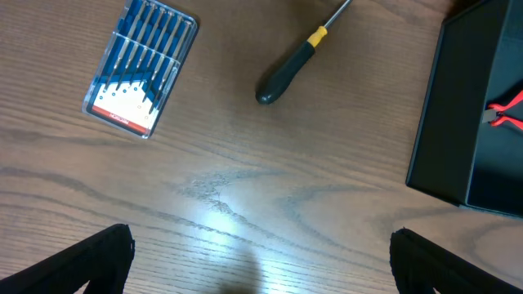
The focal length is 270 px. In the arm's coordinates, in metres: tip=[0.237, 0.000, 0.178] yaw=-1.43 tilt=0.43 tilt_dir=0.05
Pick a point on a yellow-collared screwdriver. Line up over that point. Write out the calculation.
Yellow-collared screwdriver: at (274, 86)
Spot straight below the gripper: (254, 173)
Offset right in the image ≈ 0.019 m
Offset up in the image ≈ 0.089 m
Image right, in the arm's axes = (cos(yaw), sin(yaw)) = (cos(-1.43), sin(-1.43)) = (0.140, -0.990)
Image up, in the arm's axes = (-sin(yaw), cos(yaw)) = (0.990, 0.140)
Move = offset right · image right + offset up · image up = 0.019 · (0.140, -0.990) + 0.089 · (0.990, 0.140) = (0.091, -0.006) m
Goal = tip + move = (0.237, 0.000) + (0.091, -0.006) = (0.328, -0.006) m
Distance to move = √(0.091² + (-0.006)²) = 0.091 m
Lined up to begin with (within 0.02 m)? 0.091 ≥ 0.02, so no
